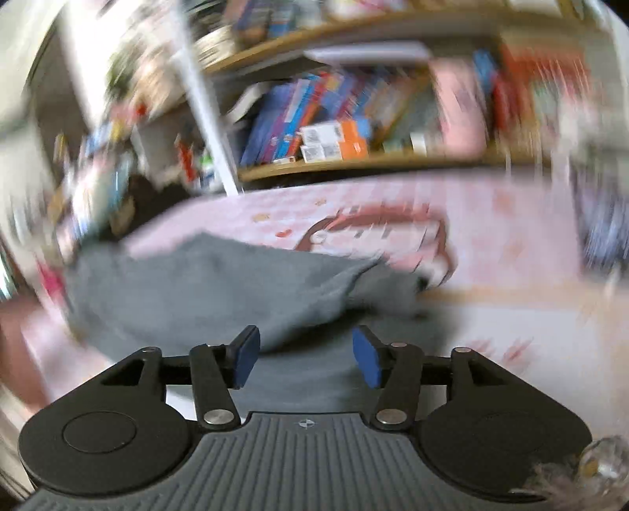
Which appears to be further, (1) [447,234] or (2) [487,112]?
(2) [487,112]

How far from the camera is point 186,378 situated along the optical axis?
84 millimetres

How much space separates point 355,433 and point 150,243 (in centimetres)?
62.0

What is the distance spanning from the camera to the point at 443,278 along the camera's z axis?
26.1 centimetres

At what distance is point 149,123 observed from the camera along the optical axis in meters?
0.85

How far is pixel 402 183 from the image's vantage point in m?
0.48

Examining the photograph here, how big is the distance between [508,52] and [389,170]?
0.38 meters

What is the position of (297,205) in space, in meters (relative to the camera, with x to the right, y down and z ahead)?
(-0.014, -0.102, 0.516)

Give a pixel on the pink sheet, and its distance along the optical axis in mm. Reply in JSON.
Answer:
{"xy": [491, 220], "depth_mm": 320}

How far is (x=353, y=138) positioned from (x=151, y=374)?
22.45 inches

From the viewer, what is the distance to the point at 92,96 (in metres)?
1.11

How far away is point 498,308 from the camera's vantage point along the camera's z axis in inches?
8.22

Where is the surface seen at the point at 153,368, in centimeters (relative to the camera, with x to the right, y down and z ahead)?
(-4.4, 3.1, 7.4)

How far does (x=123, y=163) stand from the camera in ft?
2.30

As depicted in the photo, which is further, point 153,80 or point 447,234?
point 153,80

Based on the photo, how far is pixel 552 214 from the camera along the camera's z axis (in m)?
0.29

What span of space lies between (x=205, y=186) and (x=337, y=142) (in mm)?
458

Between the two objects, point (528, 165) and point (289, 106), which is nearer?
point (528, 165)
